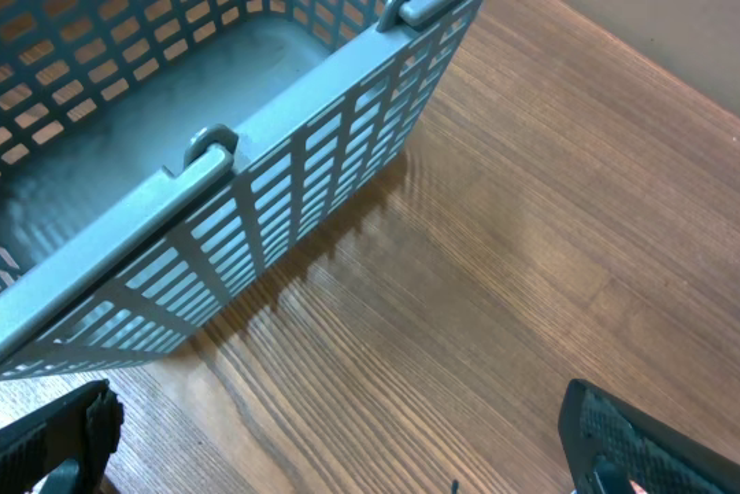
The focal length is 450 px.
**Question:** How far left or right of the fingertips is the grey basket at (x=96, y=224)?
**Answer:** 7.5 centimeters left.

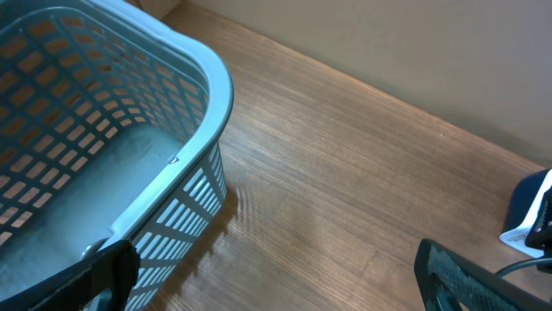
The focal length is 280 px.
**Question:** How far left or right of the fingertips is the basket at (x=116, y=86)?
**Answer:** 23.9 centimeters left.

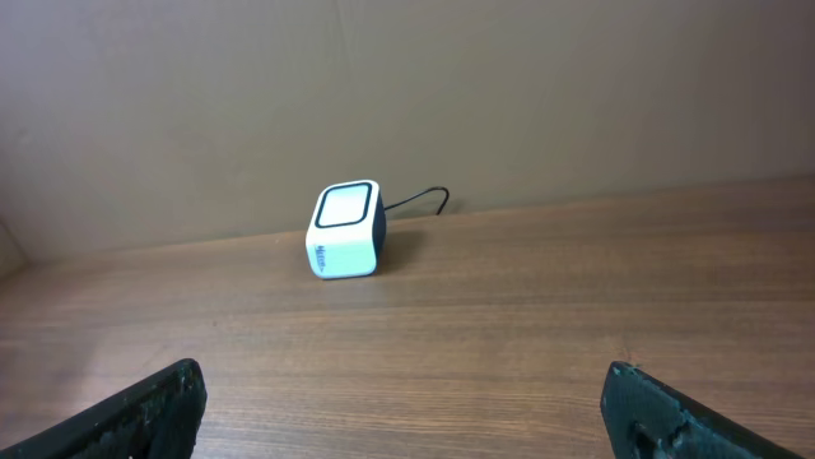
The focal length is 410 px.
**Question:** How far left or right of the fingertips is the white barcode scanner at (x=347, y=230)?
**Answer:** 7.3 centimeters left.

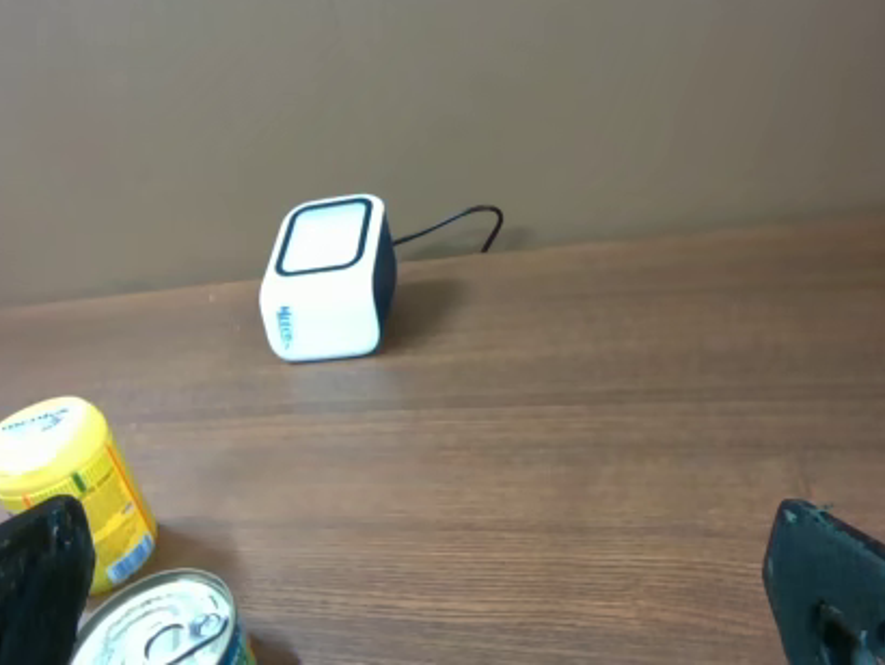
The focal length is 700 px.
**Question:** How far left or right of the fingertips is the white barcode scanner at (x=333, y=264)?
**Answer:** 7.5 centimeters left.

